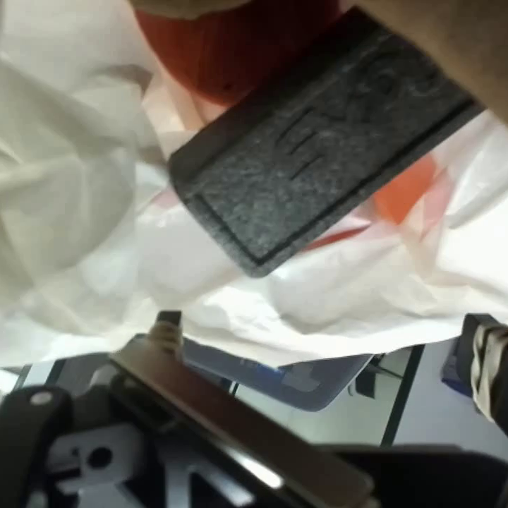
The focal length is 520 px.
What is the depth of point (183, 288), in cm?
21.9
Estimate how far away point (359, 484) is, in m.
0.074
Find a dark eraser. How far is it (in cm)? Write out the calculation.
Location: (324, 132)
Opposite edges: (271, 80), (367, 198)
Span in pixels = sqrt((367 - 271)**2 + (198 - 80)**2) = 152 px
Actual span ~ 5.3 cm
Distance from the camera = focal length * actual span / span in pixels = 520 * 5.3 / 152 = 18.1 cm
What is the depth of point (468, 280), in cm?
22.2
